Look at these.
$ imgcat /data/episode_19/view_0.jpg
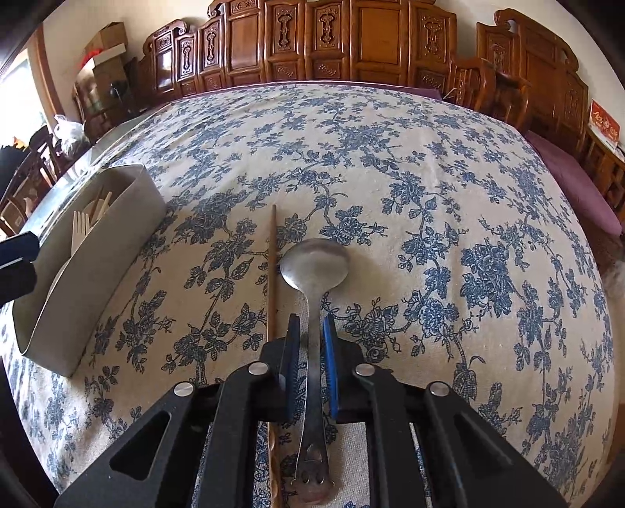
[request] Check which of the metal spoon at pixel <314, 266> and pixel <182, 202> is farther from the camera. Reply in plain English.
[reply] For the metal spoon at pixel <314, 266> versus pixel <182, 202>, the deeper object is pixel <182, 202>.
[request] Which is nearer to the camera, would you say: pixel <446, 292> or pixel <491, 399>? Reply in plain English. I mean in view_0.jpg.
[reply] Between pixel <446, 292> and pixel <491, 399>, the one closer to the camera is pixel <491, 399>.
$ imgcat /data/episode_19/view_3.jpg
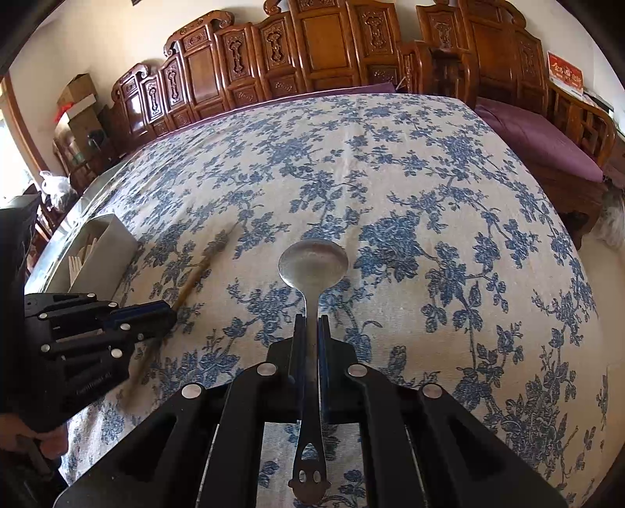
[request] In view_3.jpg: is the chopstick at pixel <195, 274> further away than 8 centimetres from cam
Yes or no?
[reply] yes
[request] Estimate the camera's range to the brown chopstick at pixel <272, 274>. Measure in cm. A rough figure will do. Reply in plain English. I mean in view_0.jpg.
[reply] The brown chopstick at pixel <272, 274> has a depth from the camera of 15 centimetres.
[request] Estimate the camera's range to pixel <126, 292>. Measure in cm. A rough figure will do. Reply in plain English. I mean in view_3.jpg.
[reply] Measured from the camera, pixel <126, 292> is 20 centimetres away.
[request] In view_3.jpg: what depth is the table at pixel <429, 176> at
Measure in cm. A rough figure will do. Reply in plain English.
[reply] The scene depth at the table at pixel <429, 176> is 21 centimetres.
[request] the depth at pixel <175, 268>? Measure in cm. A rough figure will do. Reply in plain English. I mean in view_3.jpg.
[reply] The range from the camera to pixel <175, 268> is 21 centimetres.
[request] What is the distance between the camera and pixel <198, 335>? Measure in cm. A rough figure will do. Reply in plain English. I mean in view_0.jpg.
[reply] The distance between the lens and pixel <198, 335> is 13 centimetres.
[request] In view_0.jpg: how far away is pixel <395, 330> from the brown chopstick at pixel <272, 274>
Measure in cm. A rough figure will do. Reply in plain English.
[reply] A string stretched from the brown chopstick at pixel <272, 274> to pixel <395, 330> would measure 8 centimetres.
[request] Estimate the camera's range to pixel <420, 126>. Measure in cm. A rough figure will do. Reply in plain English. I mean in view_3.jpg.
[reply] The range from the camera to pixel <420, 126> is 29 centimetres.
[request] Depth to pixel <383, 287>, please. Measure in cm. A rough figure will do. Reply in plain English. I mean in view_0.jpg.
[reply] The distance from the camera to pixel <383, 287> is 14 centimetres.
